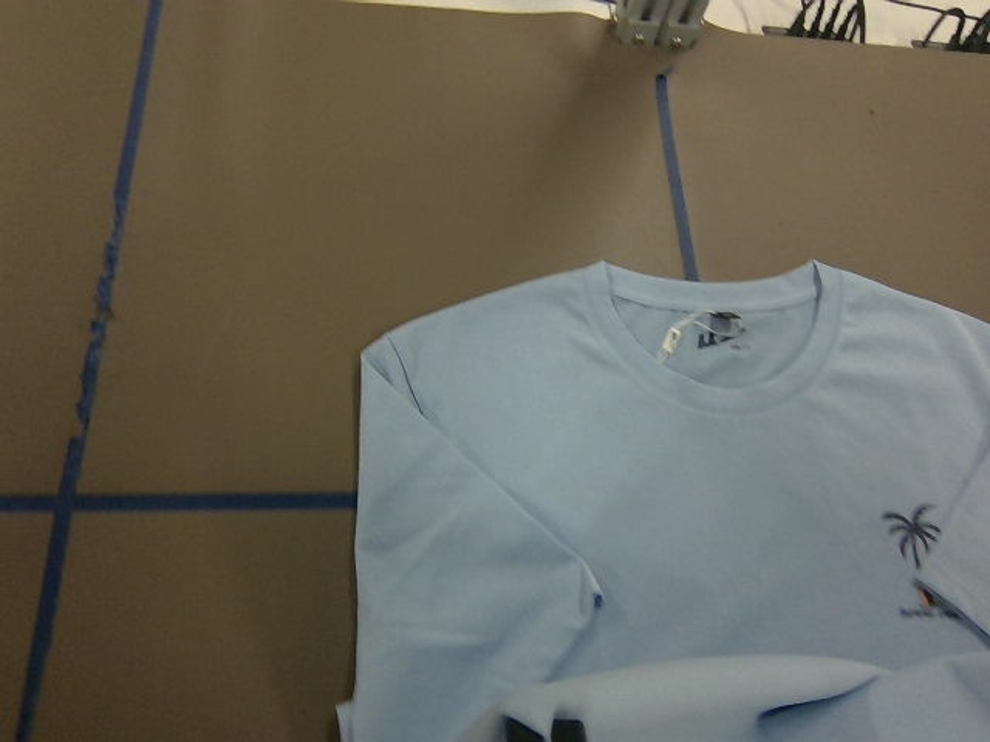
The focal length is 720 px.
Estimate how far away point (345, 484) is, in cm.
43.2
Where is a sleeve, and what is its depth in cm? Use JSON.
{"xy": [475, 602], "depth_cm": 41.4}
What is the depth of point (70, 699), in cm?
37.3
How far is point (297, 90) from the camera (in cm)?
54.6
